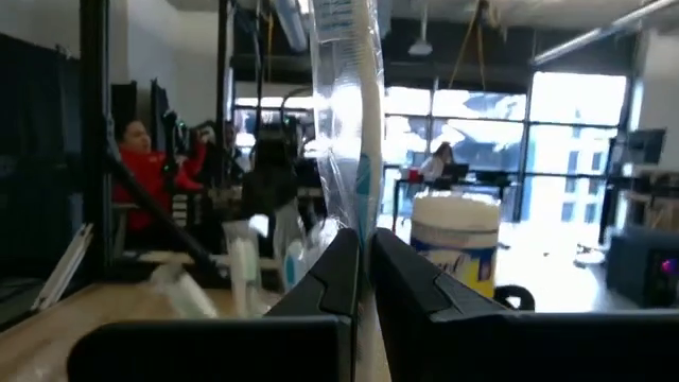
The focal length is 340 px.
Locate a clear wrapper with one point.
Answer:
(348, 117)

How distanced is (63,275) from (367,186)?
65.1cm

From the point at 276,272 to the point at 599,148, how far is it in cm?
486.0

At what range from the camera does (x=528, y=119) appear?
4254 mm

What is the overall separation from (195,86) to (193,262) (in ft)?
11.252

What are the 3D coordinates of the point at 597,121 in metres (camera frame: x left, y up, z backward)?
(-3.152, 0.802, -4.146)

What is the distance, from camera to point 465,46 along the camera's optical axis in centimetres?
429.0

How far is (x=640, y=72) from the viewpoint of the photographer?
3.897 metres

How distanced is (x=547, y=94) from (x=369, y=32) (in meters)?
4.949

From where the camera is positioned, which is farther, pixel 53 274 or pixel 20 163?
pixel 20 163

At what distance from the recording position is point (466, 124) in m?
4.384

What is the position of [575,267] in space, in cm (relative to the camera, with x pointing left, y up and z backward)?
(-227.3, -76.7, -327.2)

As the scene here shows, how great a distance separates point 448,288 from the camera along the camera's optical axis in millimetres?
69

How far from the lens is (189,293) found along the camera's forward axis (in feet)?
0.720

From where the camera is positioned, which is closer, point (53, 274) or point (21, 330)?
point (21, 330)

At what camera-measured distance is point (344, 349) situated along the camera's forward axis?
1.37 inches

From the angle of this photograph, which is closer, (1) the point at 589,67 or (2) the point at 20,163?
(2) the point at 20,163

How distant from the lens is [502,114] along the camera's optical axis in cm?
430.0
